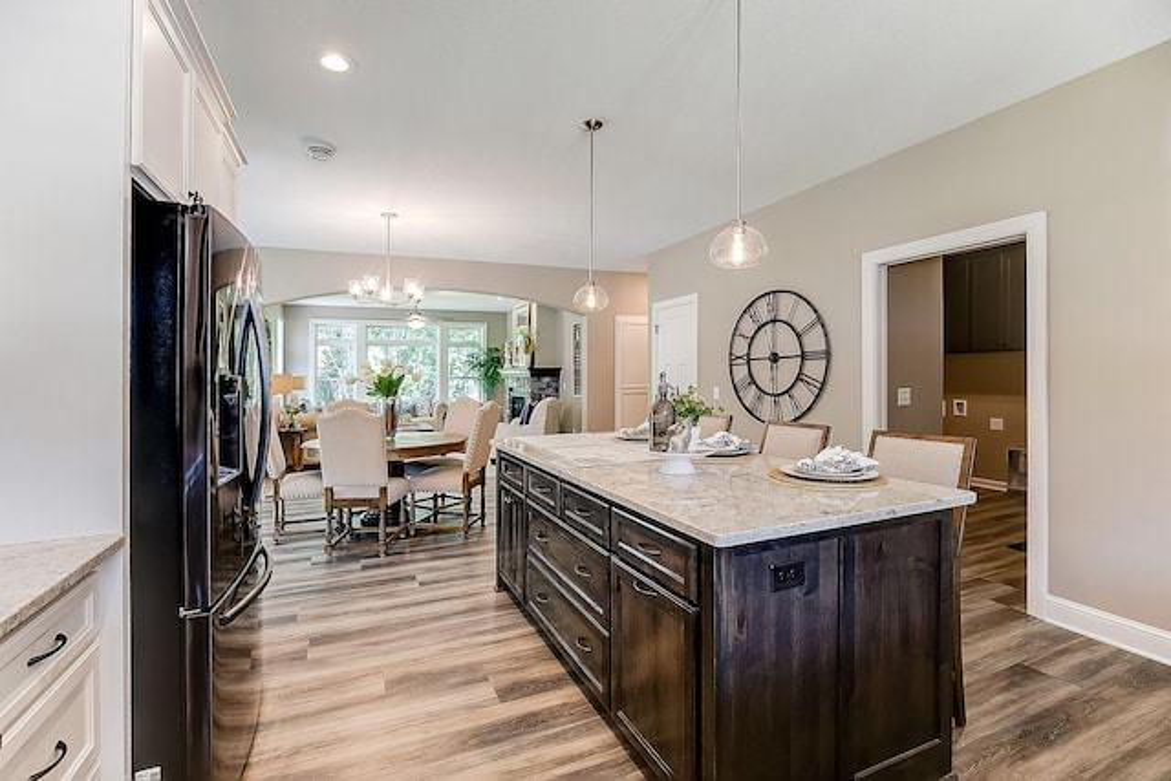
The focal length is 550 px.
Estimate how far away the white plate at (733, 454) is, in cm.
262.3
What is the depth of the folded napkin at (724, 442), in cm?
270.5
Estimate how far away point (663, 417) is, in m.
2.471
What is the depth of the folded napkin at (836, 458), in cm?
200.4
